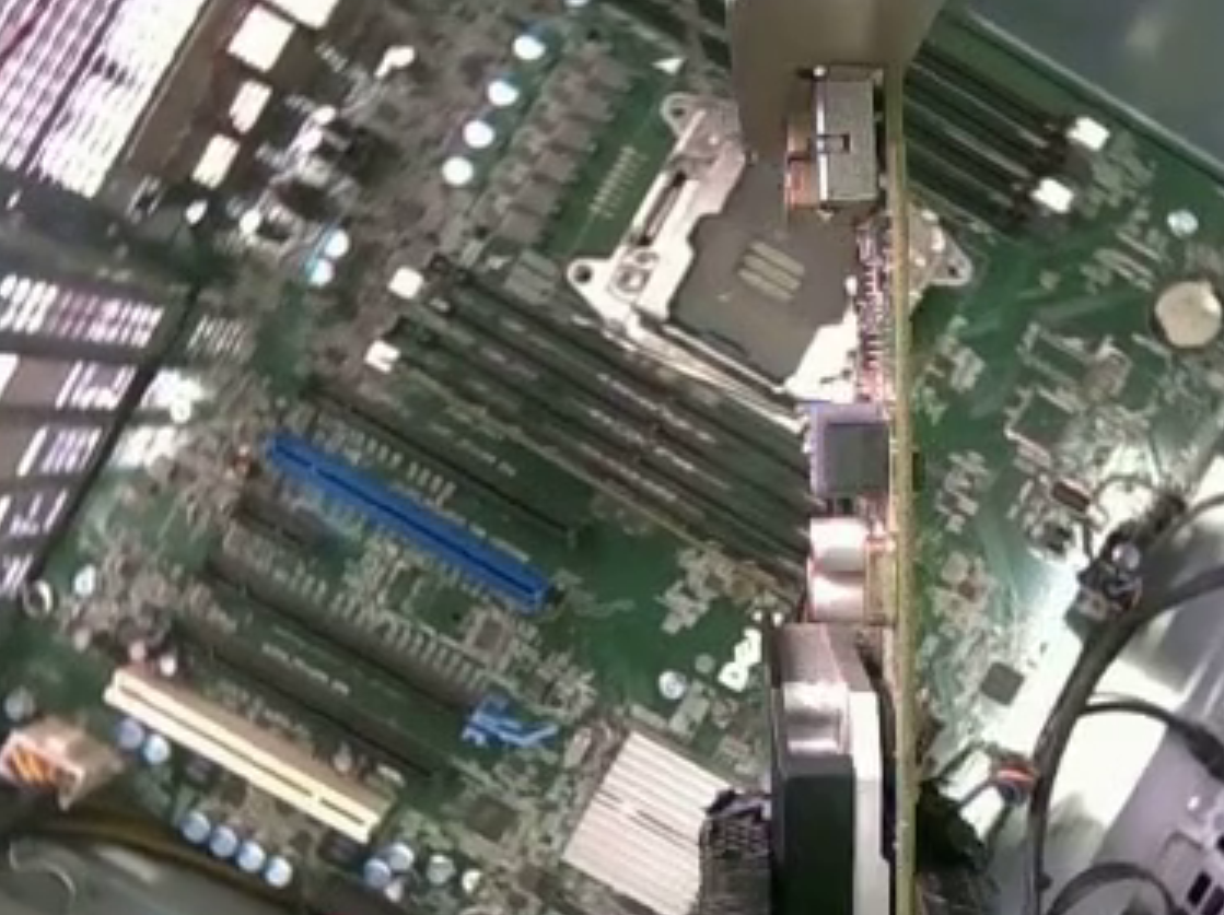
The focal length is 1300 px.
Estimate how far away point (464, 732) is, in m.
0.368
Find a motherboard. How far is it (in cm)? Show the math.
Location: (401, 618)
Edges: (162, 194), (1047, 675)
Span in pixels = sqrt((1047 - 162)^2 + (675 - 194)^2) = 1007 px
Actual span ≈ 29.1 cm
Distance from the camera = focal length * actual span / span in pixels = 1300 * 29.1 / 1007 = 37.6 cm
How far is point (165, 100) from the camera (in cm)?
34.4
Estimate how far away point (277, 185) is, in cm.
37.3
